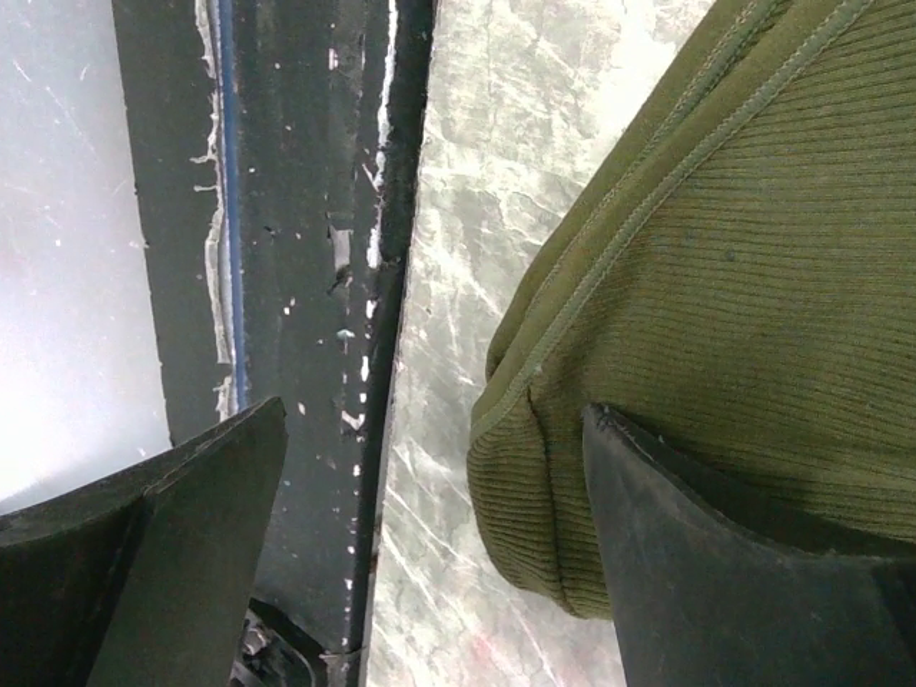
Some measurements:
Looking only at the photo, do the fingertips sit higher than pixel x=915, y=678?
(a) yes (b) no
a
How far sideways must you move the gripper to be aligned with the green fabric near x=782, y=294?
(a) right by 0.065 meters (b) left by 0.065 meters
a
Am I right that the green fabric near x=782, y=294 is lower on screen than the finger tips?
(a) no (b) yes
a
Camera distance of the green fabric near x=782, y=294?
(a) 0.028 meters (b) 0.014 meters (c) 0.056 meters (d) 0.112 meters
d
